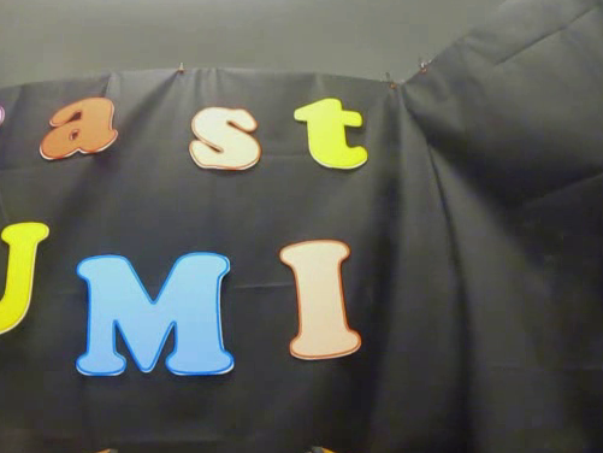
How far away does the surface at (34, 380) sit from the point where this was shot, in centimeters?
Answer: 64.9 centimeters
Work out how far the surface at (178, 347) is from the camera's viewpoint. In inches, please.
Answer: 29.8 inches
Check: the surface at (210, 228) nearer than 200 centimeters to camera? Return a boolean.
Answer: True
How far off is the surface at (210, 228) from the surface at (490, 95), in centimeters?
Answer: 76.3 centimeters
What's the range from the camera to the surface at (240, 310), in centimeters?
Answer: 82.7 centimeters
